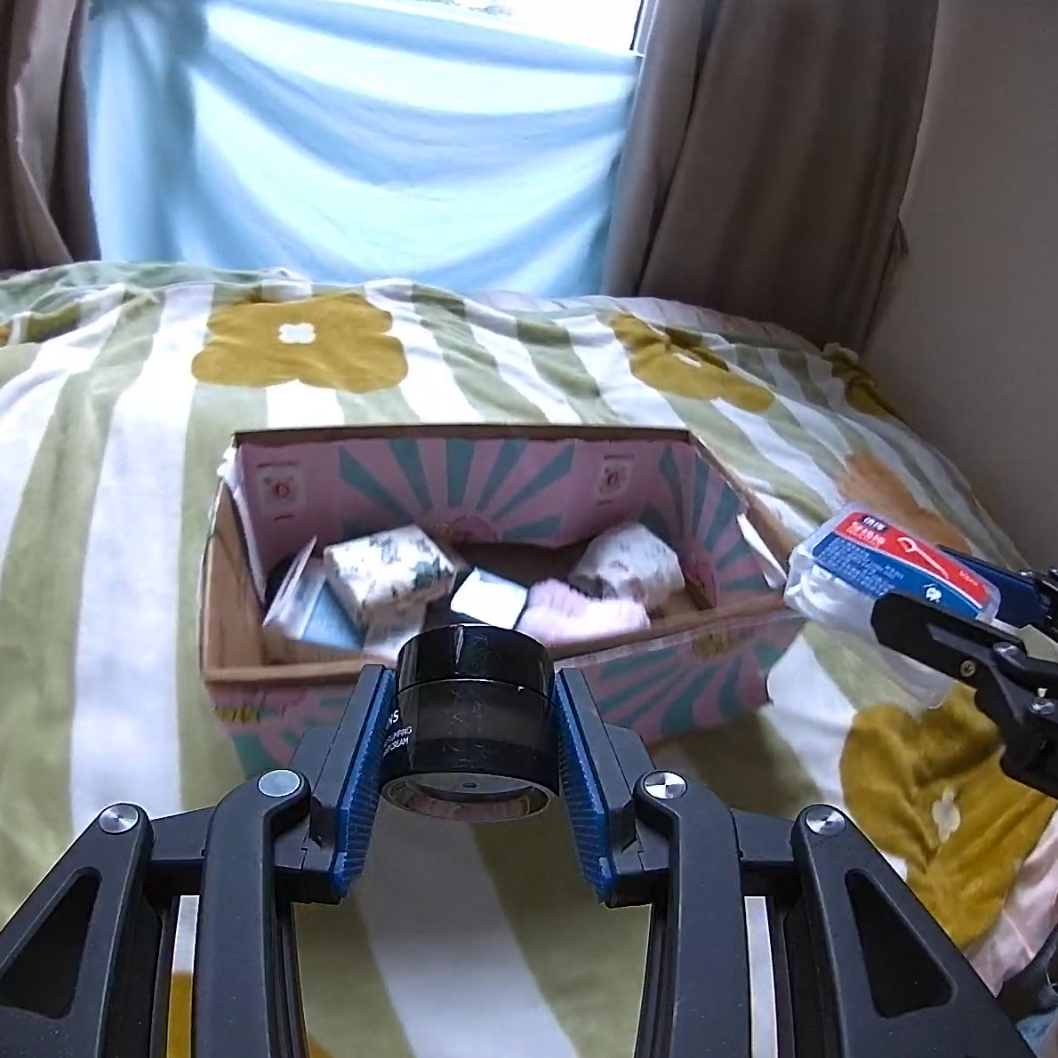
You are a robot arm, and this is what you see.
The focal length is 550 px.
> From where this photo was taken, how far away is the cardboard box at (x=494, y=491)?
Looks like 0.360m.
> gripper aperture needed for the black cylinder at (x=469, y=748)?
Something like 0.032m.
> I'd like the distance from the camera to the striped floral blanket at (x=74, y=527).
Depth: 0.302m.
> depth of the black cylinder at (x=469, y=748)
Roughly 0.092m from the viewpoint.
